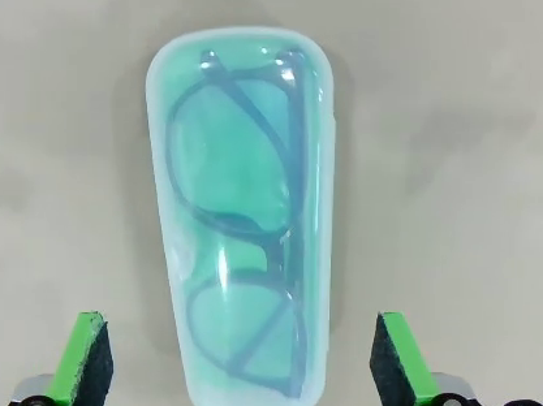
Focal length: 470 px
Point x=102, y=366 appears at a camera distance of 12.0 cm.
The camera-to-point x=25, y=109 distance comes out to 16.3 cm.
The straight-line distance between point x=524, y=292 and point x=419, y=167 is 10.1 cm.
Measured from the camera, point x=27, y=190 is 17.6 cm away.
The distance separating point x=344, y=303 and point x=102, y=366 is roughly 12.1 cm.
